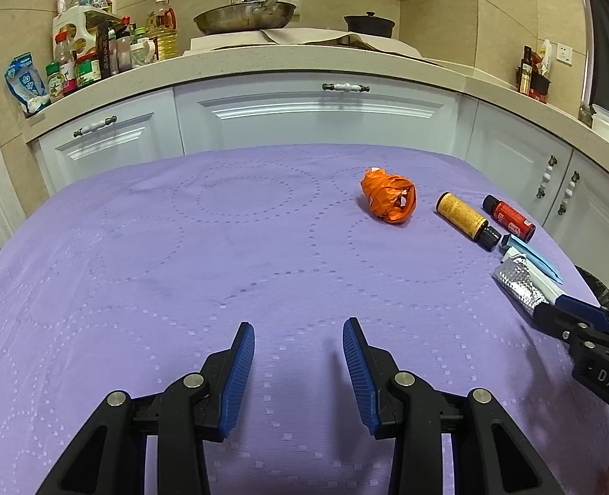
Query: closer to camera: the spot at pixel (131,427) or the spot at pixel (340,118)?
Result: spot at pixel (131,427)
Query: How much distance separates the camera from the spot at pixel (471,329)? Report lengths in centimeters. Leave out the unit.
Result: 14.9
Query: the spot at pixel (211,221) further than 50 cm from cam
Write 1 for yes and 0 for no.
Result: 0
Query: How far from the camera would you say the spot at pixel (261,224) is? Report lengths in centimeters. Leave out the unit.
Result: 23.3
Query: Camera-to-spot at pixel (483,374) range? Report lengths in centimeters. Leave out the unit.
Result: 12.3
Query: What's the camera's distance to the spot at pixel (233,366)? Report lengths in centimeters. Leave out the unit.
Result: 8.6
